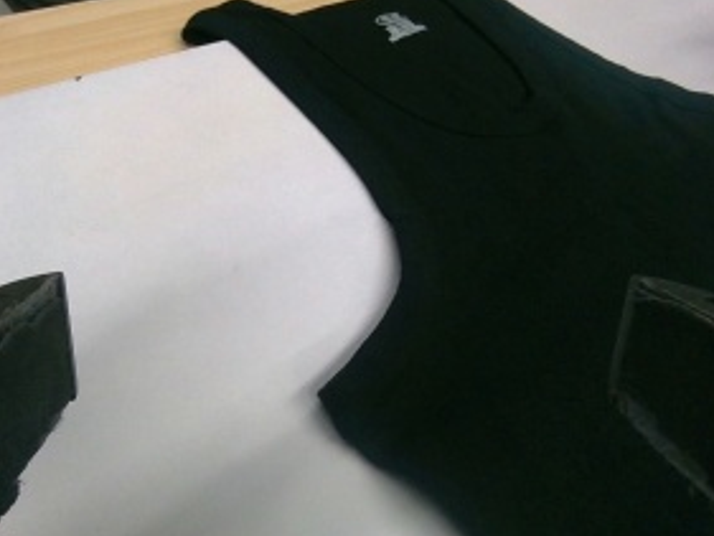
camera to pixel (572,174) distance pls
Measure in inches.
From the lens, pixel (572,174) is about 11.3 in away.
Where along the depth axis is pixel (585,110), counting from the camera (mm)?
The camera is separated from pixel (585,110) by 326 mm.
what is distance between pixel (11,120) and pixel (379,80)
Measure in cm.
In the real scene, pixel (11,120) and pixel (379,80) are separated by 18.1 cm, point to point.
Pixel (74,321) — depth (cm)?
The z-distance from the camera to pixel (74,321) is 17.4 cm.
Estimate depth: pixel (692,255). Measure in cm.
Pixel (692,255) is at a depth of 27.2 cm.
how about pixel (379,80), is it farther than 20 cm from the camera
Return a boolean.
True
